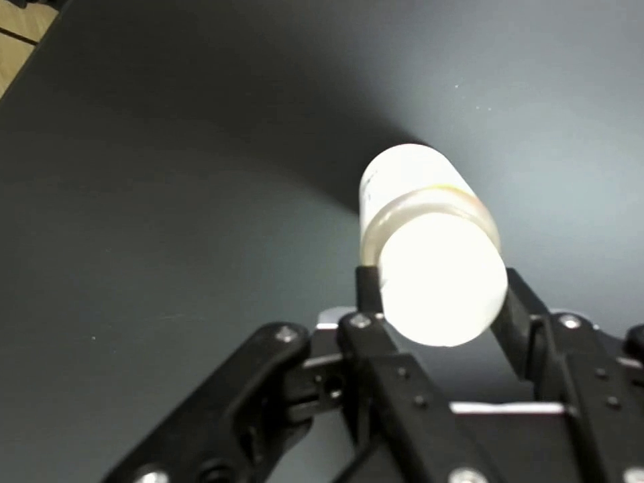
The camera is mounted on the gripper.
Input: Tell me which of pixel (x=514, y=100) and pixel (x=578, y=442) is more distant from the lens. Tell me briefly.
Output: pixel (x=514, y=100)
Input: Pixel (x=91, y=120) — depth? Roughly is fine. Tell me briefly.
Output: 26 cm or so.
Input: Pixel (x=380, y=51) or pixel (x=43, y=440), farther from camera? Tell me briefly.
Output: Probably pixel (x=43, y=440).
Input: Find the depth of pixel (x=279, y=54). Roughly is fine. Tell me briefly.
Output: Around 24 cm.
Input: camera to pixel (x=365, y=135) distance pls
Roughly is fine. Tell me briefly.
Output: Close to 25 cm.
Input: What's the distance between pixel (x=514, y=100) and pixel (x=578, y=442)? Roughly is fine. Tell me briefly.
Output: My estimate is 20 cm.
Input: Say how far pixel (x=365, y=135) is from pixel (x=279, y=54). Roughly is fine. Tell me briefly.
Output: It's about 6 cm.
